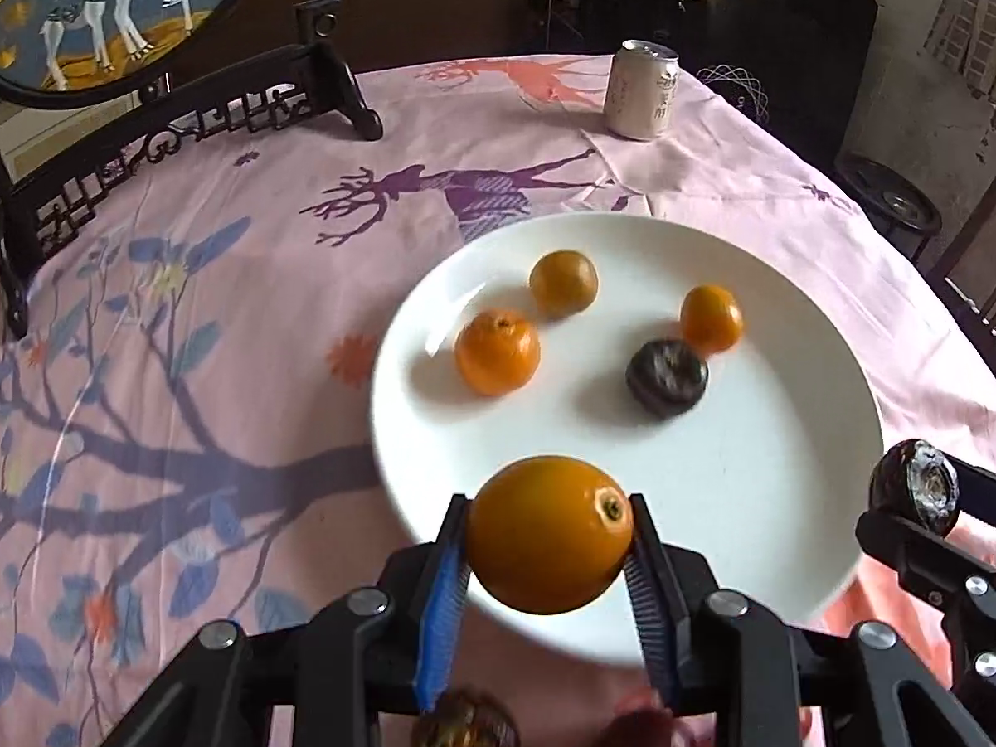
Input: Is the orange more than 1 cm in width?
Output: yes
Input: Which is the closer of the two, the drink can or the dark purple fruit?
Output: the dark purple fruit
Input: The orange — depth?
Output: 9.6 cm
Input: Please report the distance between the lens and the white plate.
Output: 23.4 cm
